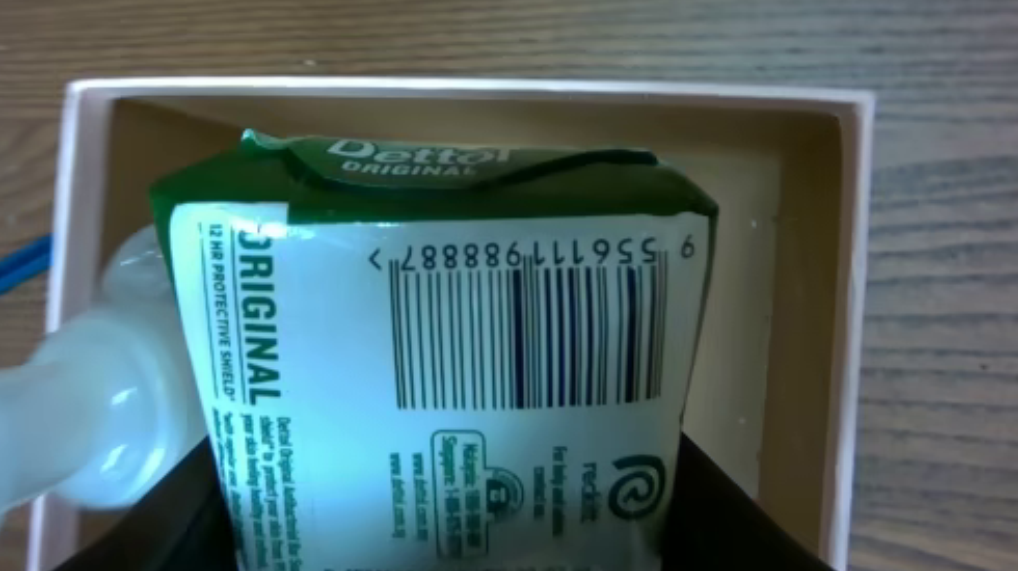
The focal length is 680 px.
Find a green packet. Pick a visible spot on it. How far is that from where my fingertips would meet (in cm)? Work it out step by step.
Where the fingertips would meet: pixel (445, 452), depth ≈ 9.5 cm
Green packet: pixel (441, 293), depth ≈ 6.0 cm
Forward = object depth - fingertip depth = 6.0 - 9.5 = -3.5 cm
Right of the fingertips ≈ 0.0 cm
Down from the fingertips ≈ -2.7 cm
Distance = sqrt(forward^2 + right^2 + down^2) = sqrt((-3.5)^2 + 0.0^2 + (-2.7)^2) = 4.4 cm
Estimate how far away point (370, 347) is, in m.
0.06
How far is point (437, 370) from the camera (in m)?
0.06
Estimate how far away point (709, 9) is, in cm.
22.2
